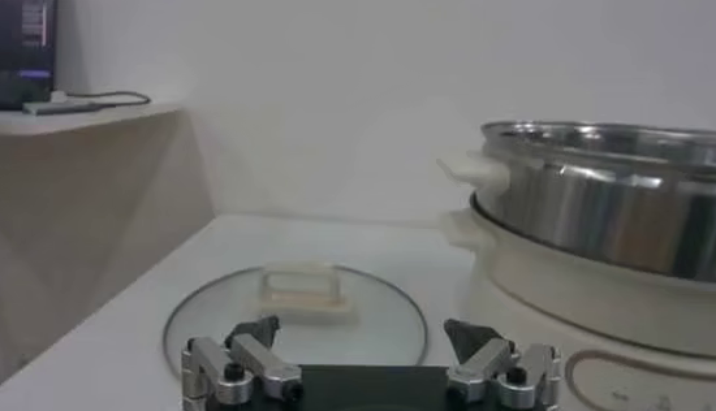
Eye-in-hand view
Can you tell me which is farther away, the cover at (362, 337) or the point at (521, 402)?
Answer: the cover at (362, 337)
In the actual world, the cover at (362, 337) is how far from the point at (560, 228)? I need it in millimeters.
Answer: roughly 238 mm
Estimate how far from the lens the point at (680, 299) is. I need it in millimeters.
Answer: roughly 278 mm
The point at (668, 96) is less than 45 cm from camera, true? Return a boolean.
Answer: false
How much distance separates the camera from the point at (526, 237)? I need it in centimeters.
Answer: roughly 33.6 cm
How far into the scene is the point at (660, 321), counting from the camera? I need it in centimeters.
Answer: roughly 28.7 cm
